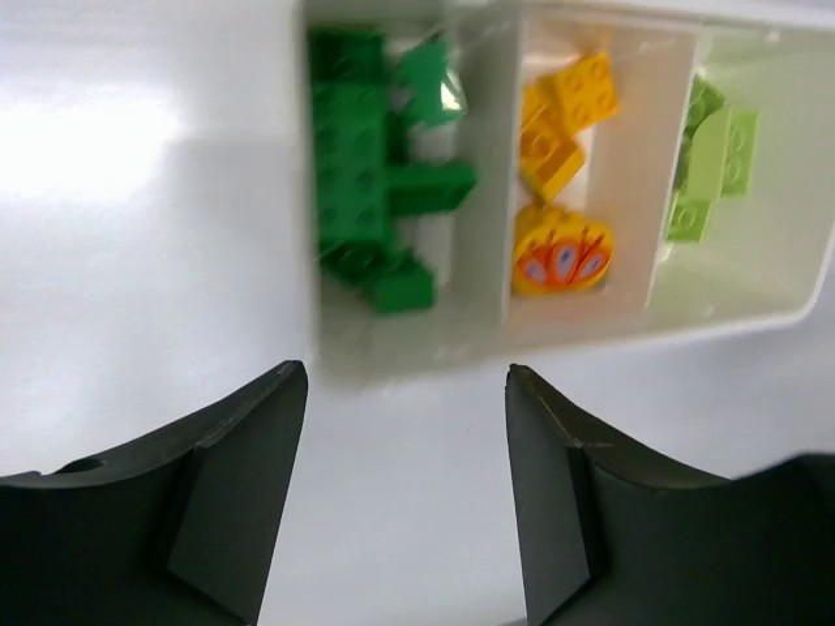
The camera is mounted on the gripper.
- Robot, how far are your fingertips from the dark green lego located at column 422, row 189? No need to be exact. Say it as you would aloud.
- Eleven centimetres.
